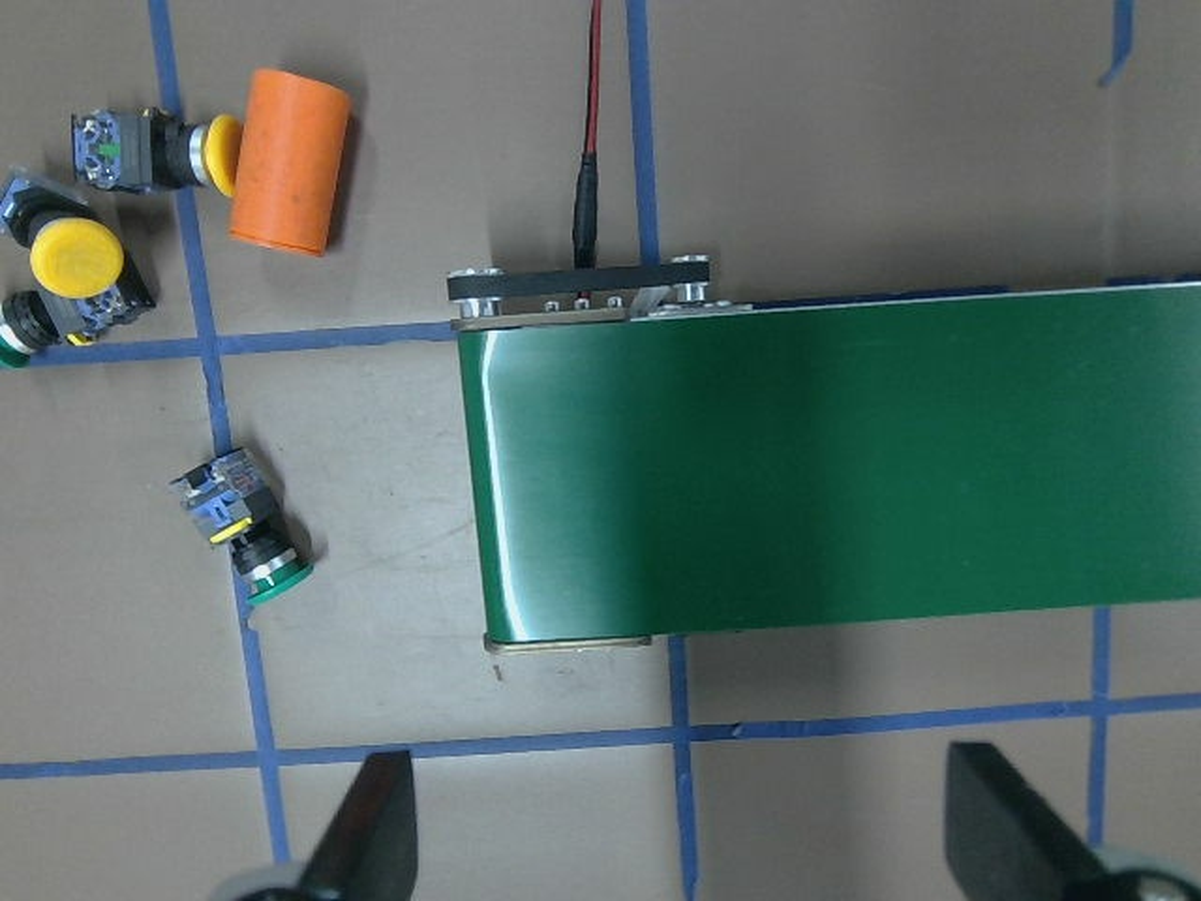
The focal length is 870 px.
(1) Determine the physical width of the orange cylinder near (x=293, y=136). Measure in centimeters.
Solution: Just about 4.5 centimeters.
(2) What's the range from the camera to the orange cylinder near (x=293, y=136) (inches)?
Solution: The depth is 16.2 inches.
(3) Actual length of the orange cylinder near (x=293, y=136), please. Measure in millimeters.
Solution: It comes to about 80 millimeters.
